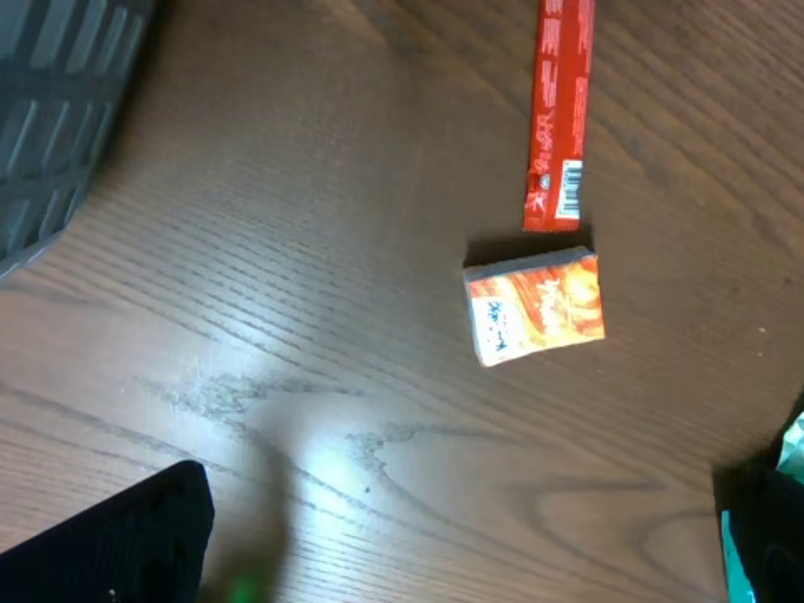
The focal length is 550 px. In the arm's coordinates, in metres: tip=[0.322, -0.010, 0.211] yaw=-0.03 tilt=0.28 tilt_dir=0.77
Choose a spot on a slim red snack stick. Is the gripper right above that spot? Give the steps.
Slim red snack stick: at (565, 30)
Spot straight below the gripper: (385, 262)
Offset right in the picture ≈ 0.094 m
Offset up in the picture ≈ 0.122 m
Picture right, in the arm's axes = (cos(yaw), sin(yaw)) = (cos(-0.03), sin(-0.03)) = (1.000, -0.030)
Picture up, in the arm's axes = (-sin(yaw), cos(yaw)) = (0.030, 1.000)
Move = offset right * picture right + offset up * picture up = 0.094 * (1.000, -0.030) + 0.122 * (0.030, 1.000) = (0.098, 0.119) m
Target = tip + move = (0.322, -0.010) + (0.098, 0.119) = (0.420, 0.109) m
Distance to move = sqrt(0.098^2 + 0.119^2) = 0.154 m
Lined up (within 0.02 m)? 0.154 >= 0.02, so no
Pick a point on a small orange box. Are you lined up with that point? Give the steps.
Small orange box: at (535, 293)
Spot straight below the gripper: (385, 262)
Offset right in the picture ≈ 0.078 m
Offset up in the picture ≈ -0.014 m
Picture right, in the arm's axes = (cos(yaw), sin(yaw)) = (cos(-0.03), sin(-0.03)) = (1.000, -0.030)
Picture up, in the arm's axes = (-sin(yaw), cos(yaw)) = (0.030, 1.000)
Move = offset right * picture right + offset up * picture up = 0.078 * (1.000, -0.030) + (-0.014) * (0.030, 1.000) = (0.078, -0.016) m
Target = tip + move = (0.322, -0.010) + (0.078, -0.016) = (0.400, -0.026) m
Distance to move = sqrt(0.078^2 + (-0.016)^2) = 0.080 m
Lined up (within 0.02 m)? 0.080 >= 0.02, so no
